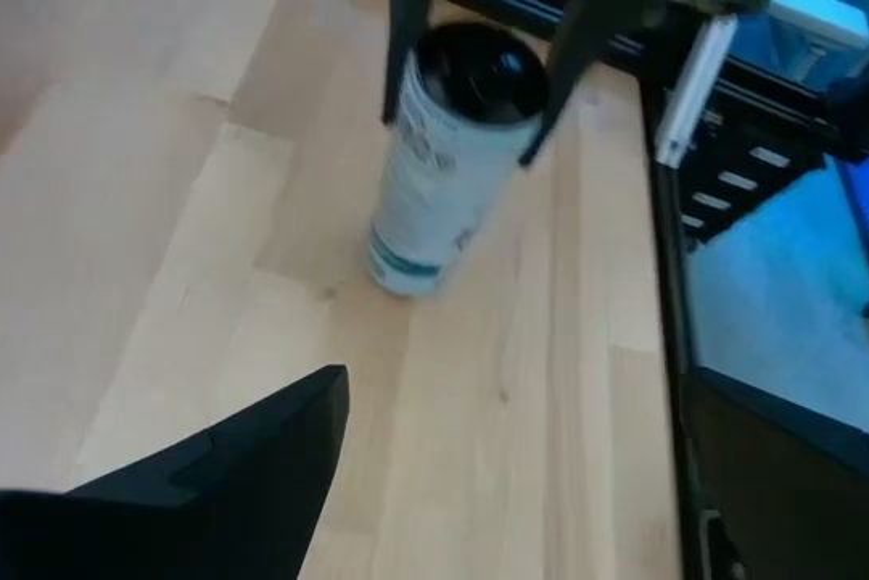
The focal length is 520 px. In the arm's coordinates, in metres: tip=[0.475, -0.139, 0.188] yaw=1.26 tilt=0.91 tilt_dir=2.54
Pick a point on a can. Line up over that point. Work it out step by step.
Can: at (472, 91)
Going straight down, the gripper lands at: (354, 504)
Error right in the picture ≈ 0.003 m
Error up in the picture ≈ 0.128 m
Picture right, in the arm's axes = (cos(yaw), sin(yaw)) = (cos(1.26), sin(1.26)) = (0.306, 0.952)
Picture up, in the arm's axes = (-sin(yaw), cos(yaw)) = (-0.952, 0.306)
Move = error right × picture right + error up × picture up = 0.003 × (0.306, 0.952) + 0.128 × (-0.952, 0.306) = (-0.121, 0.042) m
New position = tip + move = (0.475, -0.139) + (-0.121, 0.042) = (0.354, -0.097) m
Distance to move = √((-0.121)² + 0.042²) = 0.128 m
Already lined up (within 0.02 m)? 0.128 ≥ 0.02, so no
